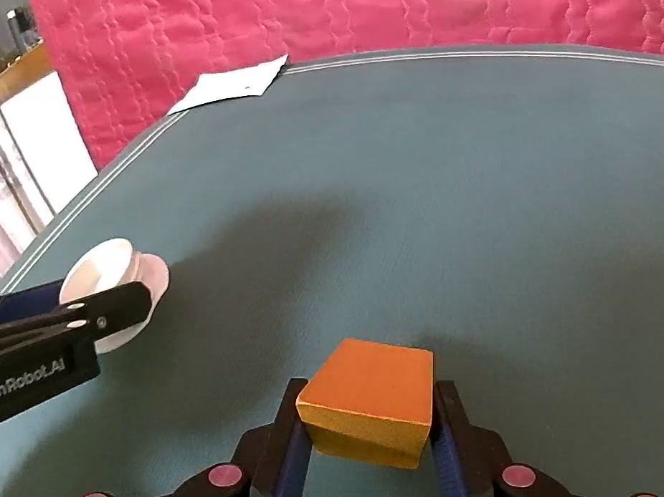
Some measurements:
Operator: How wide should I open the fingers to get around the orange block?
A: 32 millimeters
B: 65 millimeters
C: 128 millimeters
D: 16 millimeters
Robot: A: 32 millimeters
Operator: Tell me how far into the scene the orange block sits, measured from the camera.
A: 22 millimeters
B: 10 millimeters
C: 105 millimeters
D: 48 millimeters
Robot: C: 105 millimeters
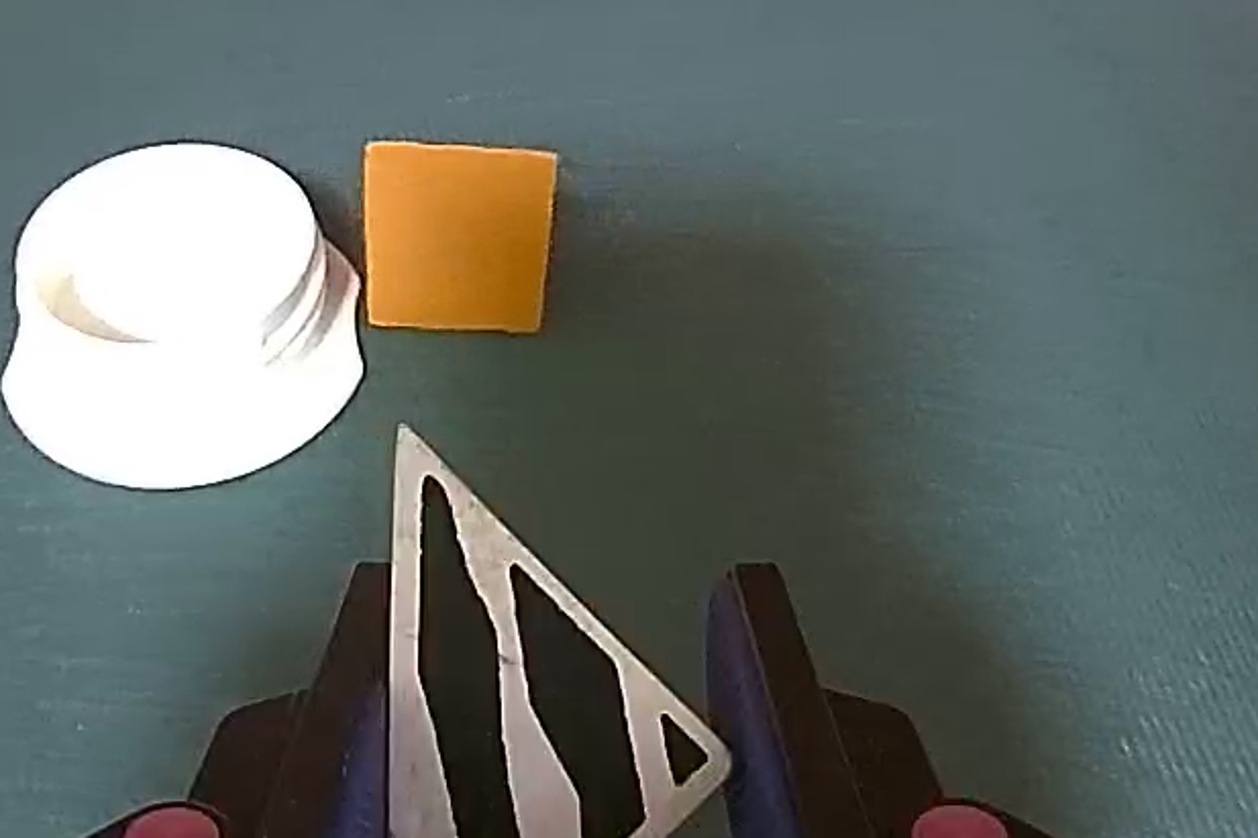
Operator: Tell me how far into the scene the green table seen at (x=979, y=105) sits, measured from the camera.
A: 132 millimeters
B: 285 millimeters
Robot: B: 285 millimeters
